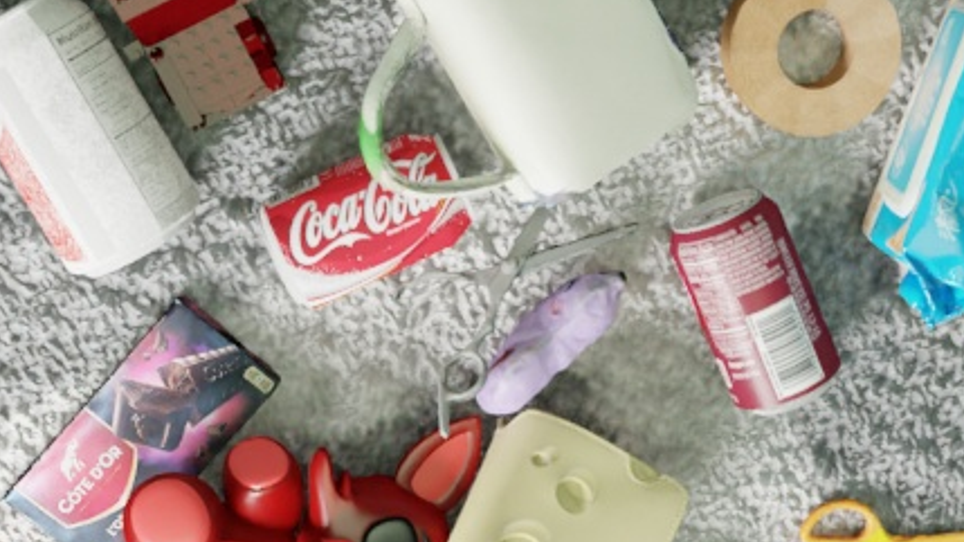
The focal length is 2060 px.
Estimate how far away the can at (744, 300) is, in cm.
112.3
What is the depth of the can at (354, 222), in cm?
108.6
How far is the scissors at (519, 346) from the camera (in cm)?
109.0
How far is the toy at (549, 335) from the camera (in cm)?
111.3
